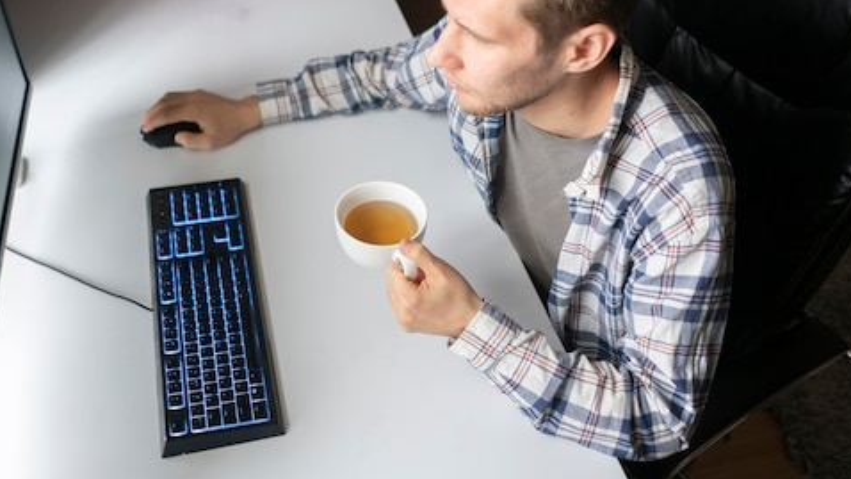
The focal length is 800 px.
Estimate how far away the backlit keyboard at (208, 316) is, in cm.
93.2
